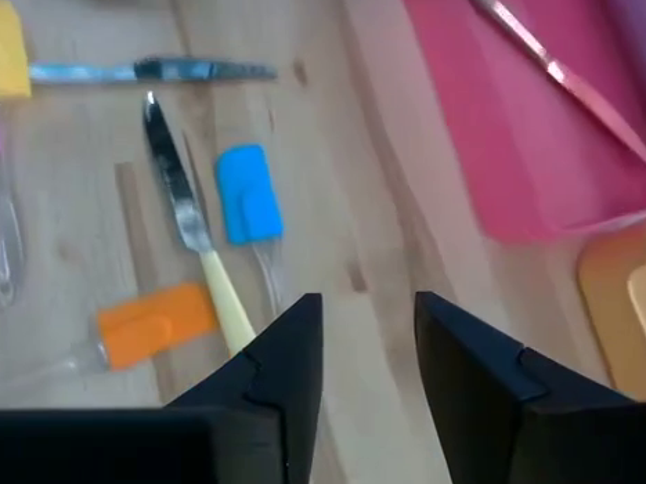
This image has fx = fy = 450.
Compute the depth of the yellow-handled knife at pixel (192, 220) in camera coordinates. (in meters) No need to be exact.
0.27 meters.

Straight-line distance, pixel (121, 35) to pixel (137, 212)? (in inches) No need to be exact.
5 inches.

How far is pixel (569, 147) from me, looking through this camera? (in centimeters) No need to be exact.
33 centimeters.

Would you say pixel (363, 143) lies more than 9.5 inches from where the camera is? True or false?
True.

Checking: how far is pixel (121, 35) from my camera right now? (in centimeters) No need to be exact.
29 centimeters.

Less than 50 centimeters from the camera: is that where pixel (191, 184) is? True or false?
True.

